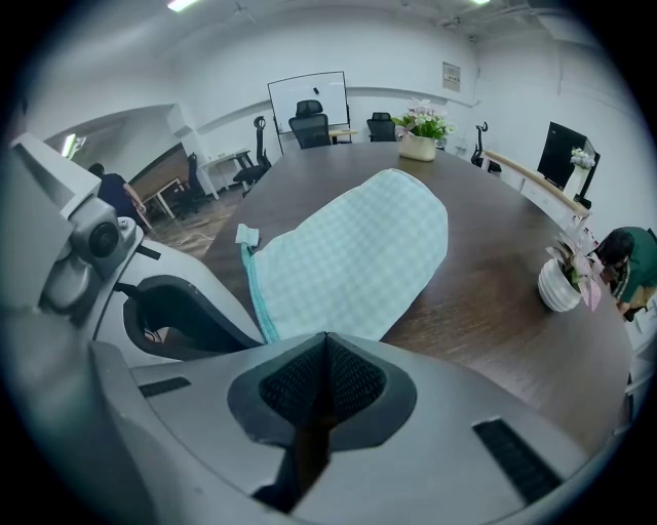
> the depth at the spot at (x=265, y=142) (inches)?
97.8 inches.
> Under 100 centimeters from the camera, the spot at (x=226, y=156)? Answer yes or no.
No.
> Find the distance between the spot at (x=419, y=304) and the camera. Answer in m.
About 0.121 meters.
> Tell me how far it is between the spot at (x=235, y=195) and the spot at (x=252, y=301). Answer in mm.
They're about 3428 millimeters apart.
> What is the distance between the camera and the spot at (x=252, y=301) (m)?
The spot at (x=252, y=301) sits about 0.142 meters away.
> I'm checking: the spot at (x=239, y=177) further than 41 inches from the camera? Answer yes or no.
Yes.
